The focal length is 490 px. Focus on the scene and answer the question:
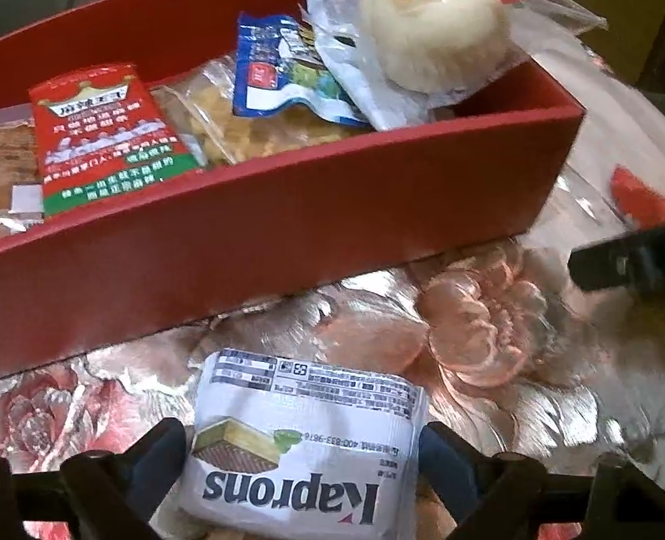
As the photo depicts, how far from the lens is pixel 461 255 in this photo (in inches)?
7.84

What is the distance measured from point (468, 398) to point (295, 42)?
0.555 ft

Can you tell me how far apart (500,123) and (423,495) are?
12.3cm

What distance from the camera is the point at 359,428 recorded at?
13.5cm

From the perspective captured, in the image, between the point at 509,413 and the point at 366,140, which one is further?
the point at 509,413

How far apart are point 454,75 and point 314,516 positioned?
0.504 ft

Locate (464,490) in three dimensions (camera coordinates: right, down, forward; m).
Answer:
(0.033, 0.052, 0.105)

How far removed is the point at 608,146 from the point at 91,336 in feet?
0.935

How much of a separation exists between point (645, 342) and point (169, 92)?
0.240 metres

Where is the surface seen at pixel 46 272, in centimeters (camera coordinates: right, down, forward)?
(-8.6, -0.1, 12.8)

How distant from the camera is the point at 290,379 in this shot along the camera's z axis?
0.469ft

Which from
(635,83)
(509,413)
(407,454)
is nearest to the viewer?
(407,454)

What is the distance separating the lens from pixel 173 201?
0.417ft

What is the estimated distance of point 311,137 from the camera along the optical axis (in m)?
0.195

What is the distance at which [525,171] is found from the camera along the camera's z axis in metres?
0.170

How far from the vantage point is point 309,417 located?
136 millimetres

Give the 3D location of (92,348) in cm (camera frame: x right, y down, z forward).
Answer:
(-9.2, 2.9, 16.8)

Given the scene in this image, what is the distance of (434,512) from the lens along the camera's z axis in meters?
0.142

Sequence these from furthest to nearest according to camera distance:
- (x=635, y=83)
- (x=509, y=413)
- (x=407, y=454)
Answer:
1. (x=635, y=83)
2. (x=509, y=413)
3. (x=407, y=454)

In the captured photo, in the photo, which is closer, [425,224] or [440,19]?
[440,19]

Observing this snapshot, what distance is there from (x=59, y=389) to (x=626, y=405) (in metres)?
0.224

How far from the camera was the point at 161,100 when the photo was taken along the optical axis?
20.3 cm

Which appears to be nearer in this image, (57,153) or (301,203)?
(301,203)
